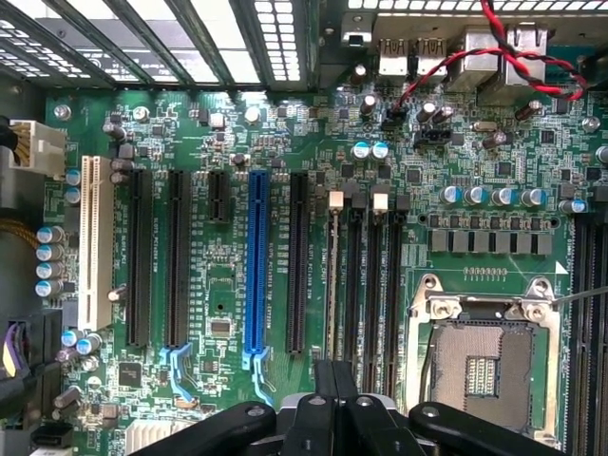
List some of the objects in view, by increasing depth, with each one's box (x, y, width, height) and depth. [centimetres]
- white power connector: [10, 120, 56, 60], 18.0 cm
- green motherboard: [46, 86, 562, 370], 18.8 cm

